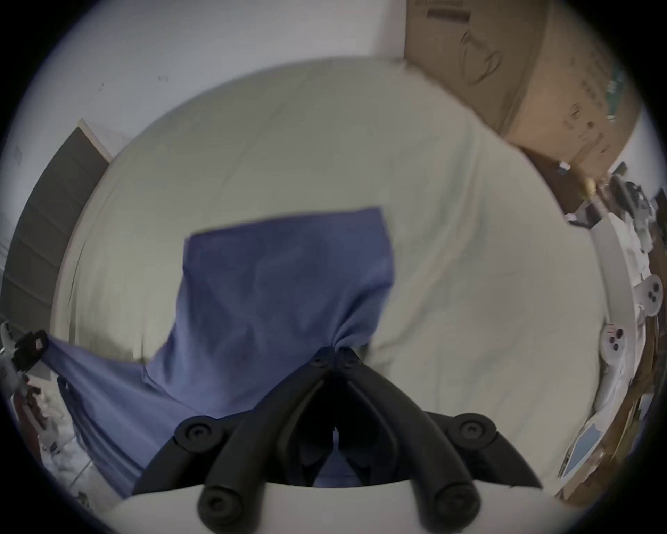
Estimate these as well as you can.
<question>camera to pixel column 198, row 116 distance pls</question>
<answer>31.4 centimetres</answer>
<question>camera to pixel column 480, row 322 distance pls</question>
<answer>11.7 centimetres</answer>
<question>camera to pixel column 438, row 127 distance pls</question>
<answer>20.2 centimetres</answer>
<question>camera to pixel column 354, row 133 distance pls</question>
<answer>19.7 centimetres</answer>
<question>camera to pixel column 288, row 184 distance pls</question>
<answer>17.3 centimetres</answer>
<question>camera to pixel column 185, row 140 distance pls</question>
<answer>26.0 centimetres</answer>
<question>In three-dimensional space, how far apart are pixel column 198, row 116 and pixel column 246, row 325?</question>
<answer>52.8 centimetres</answer>
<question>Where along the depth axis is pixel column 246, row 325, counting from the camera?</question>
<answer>12.5 centimetres</answer>
